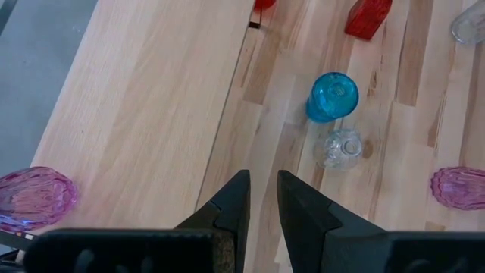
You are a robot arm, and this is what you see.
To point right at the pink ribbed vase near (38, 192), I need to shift 0.201 m left and 0.068 m down.
